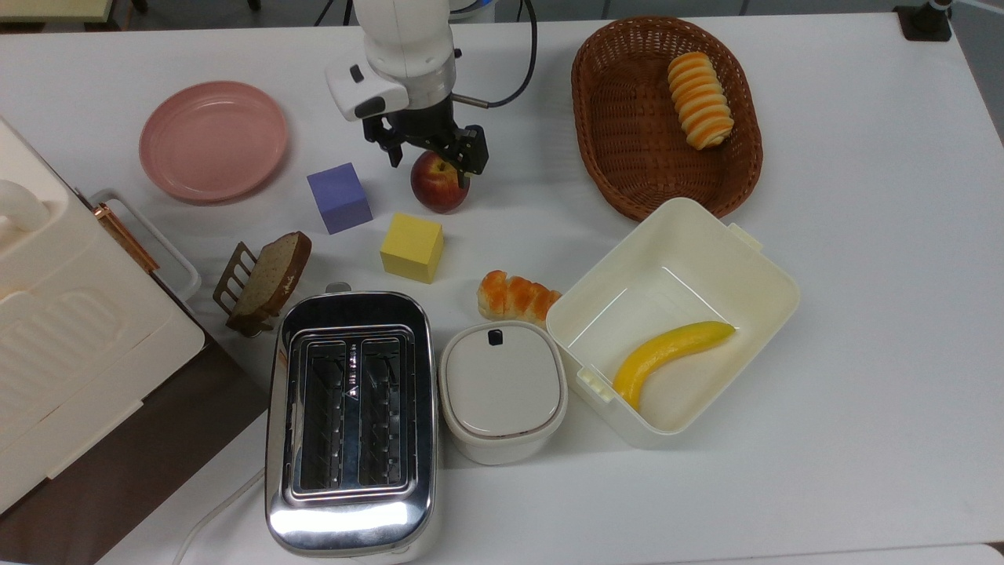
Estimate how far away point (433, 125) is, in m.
0.755
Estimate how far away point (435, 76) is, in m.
0.686
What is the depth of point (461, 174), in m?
0.849
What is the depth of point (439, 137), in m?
0.798
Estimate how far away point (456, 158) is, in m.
0.824
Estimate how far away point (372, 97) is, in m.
0.688
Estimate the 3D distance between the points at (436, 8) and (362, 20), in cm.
6.9
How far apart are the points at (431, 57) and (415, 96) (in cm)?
4.7
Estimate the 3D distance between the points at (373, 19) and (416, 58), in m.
0.058
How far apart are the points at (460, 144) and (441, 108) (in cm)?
9.0
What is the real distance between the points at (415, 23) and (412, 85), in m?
0.076
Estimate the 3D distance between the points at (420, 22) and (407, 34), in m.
0.016
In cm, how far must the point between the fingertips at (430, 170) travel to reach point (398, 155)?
4.4
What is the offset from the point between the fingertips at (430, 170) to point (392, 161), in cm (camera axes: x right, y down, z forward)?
-4.7, -1.1, -0.8
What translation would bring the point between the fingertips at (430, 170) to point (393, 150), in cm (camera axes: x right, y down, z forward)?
-4.3, -2.1, -2.6
